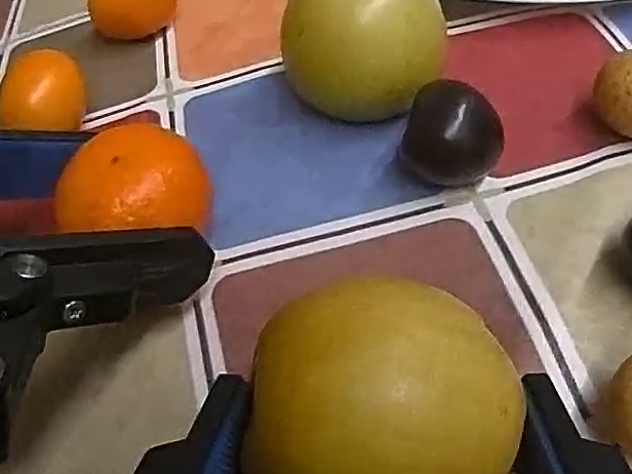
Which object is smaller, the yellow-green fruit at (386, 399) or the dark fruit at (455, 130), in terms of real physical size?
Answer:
the dark fruit
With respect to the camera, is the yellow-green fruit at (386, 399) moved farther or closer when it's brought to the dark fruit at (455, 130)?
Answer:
farther
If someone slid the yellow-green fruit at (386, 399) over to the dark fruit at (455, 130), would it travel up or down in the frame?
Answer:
up
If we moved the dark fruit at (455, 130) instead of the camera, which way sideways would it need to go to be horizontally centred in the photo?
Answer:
left
